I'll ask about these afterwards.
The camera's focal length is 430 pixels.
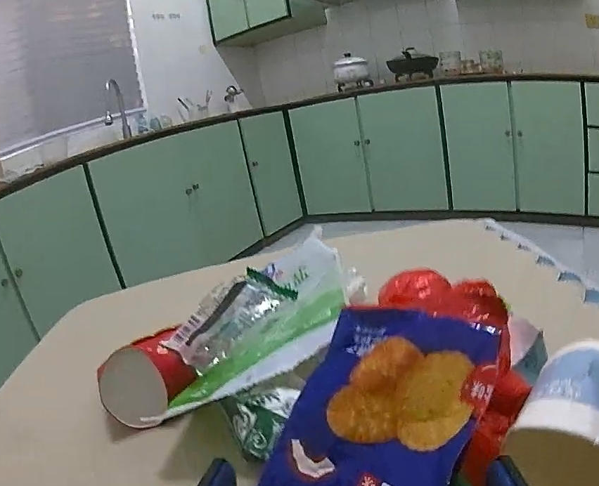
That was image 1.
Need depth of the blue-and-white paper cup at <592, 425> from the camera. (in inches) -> 3.9 inches.
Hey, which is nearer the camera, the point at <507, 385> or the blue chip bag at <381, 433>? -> The blue chip bag at <381, 433>.
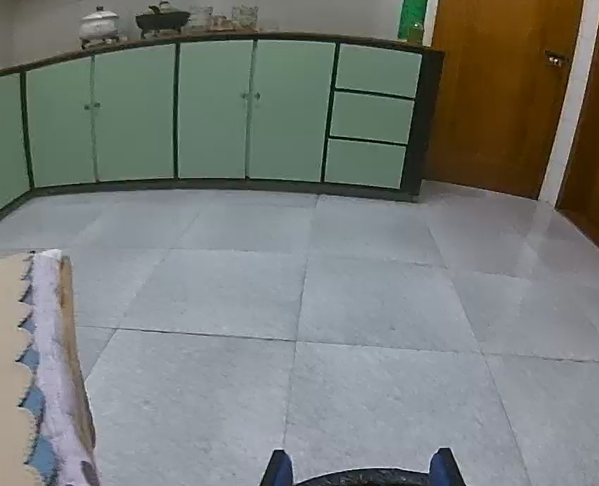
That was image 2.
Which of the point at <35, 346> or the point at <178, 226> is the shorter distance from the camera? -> The point at <35, 346>.
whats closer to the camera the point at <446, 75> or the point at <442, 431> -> The point at <442, 431>.
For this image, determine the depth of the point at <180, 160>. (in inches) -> 80.6 inches.
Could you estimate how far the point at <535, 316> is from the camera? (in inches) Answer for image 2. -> 47.4 inches.
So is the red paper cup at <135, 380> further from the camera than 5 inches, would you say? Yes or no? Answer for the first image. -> Yes.
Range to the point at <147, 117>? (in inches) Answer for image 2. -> 77.3 inches.
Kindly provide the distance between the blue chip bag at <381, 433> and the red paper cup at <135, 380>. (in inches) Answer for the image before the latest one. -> 7.0 inches.
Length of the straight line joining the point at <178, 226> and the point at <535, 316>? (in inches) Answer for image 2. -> 53.5 inches.
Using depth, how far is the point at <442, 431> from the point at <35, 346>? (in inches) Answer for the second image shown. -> 31.1 inches.
